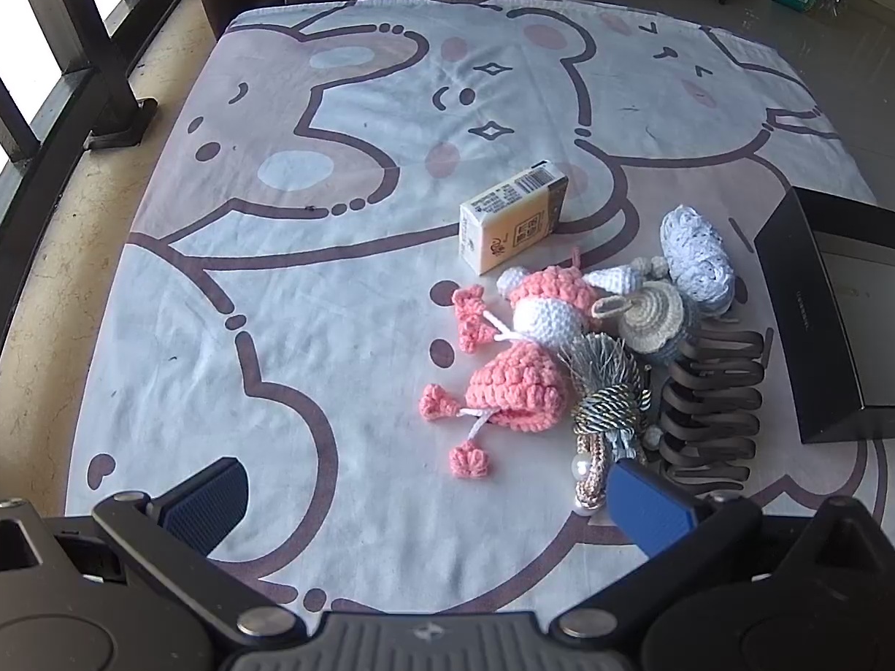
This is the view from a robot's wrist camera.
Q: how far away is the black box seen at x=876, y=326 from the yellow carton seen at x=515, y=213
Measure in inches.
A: 13.1 in
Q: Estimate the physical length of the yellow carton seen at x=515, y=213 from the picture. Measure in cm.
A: 8.1 cm
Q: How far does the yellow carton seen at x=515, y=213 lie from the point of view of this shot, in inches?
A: 12.9 in
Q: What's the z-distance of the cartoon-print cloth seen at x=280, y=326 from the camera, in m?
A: 0.350 m
